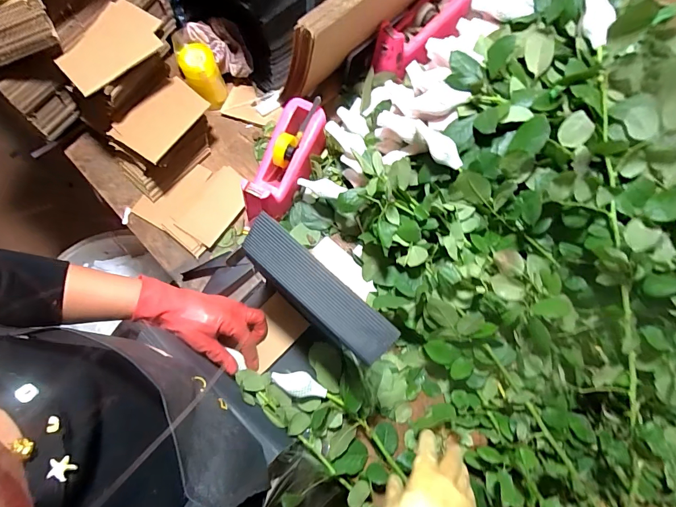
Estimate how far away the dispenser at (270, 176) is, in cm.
59.5
